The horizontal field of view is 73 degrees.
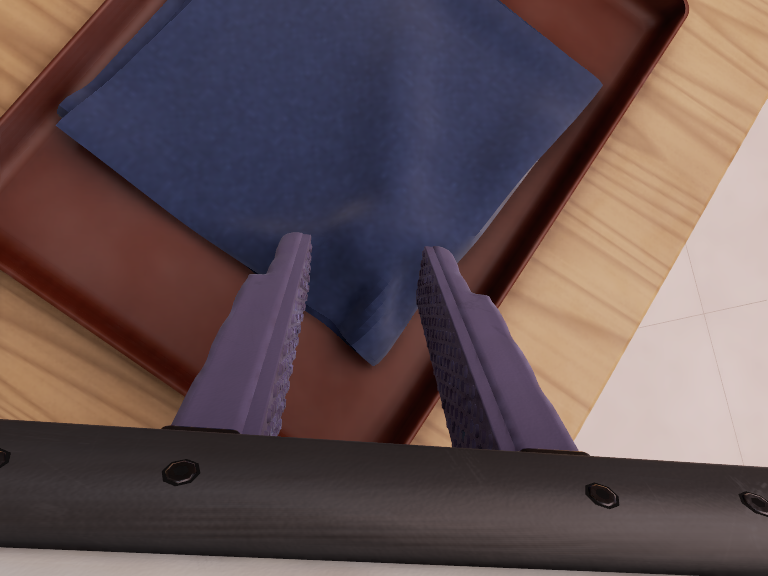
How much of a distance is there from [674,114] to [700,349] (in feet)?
3.012

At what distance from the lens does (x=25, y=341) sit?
245 mm

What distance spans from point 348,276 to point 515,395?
0.145 metres

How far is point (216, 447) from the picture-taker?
0.074m

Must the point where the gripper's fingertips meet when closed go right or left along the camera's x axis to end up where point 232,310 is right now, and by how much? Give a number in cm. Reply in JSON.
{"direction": "left", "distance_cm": 3.2}

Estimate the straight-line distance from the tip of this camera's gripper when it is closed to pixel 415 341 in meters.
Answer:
0.068

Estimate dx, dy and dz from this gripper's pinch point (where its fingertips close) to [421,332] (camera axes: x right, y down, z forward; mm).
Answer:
(27, 31, 55)

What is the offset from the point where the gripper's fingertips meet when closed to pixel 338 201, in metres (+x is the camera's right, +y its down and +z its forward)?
(-0.015, -0.035, 0.049)

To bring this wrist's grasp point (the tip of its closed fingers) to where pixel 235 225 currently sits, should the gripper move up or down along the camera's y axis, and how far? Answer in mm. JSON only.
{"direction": "up", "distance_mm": 22}

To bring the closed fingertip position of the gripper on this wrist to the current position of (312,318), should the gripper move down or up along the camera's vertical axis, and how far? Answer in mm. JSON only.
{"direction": "down", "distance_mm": 23}

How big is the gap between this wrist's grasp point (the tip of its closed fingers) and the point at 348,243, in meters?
0.039

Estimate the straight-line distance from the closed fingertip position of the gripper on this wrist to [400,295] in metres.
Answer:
0.049

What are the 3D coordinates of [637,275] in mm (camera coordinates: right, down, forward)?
(138, -7, 282)

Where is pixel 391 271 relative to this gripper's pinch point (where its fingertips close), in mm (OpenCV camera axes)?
(11, 0, 39)

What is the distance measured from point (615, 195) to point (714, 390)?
96.2cm

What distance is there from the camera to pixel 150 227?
0.255m

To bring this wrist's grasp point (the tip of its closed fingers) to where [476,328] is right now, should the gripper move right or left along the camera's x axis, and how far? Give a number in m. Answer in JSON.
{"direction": "right", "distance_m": 0.033}

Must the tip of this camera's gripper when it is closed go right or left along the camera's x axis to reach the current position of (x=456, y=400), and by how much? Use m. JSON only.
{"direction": "right", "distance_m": 0.026}

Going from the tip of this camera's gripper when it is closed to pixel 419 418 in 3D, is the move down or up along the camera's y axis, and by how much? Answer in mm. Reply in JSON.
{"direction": "down", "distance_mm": 69}

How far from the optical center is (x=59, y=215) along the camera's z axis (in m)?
0.251
